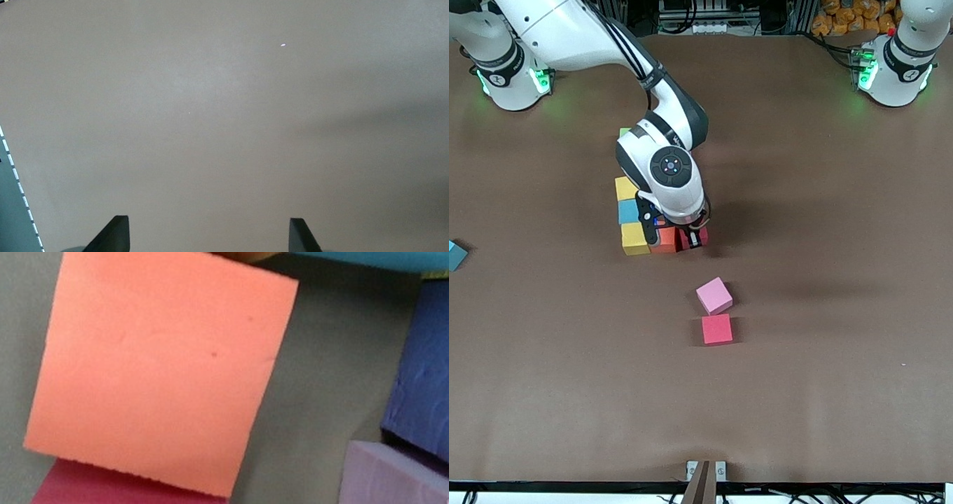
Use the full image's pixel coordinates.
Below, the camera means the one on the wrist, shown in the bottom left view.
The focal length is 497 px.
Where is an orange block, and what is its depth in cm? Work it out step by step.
Location: (160, 365)
Opposite edges: (48, 330), (265, 389)
Span in pixels = sqrt((265 - 48)^2 + (389 - 330)^2) = 225 px
Actual span: about 5.8 cm
Depth = focal length * actual span / span in pixels = 497 * 5.8 / 225 = 12.8 cm
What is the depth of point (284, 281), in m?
0.127
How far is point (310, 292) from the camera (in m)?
0.189
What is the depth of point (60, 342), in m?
0.124
